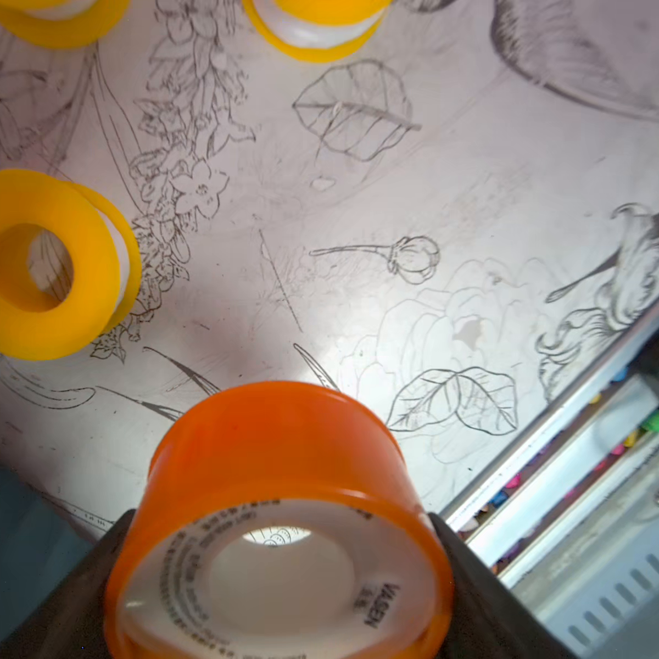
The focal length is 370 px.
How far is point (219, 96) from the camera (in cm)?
13.8
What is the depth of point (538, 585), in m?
0.197
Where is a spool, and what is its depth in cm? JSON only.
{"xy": [12, 204], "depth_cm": 11.6}
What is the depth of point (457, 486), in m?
0.183
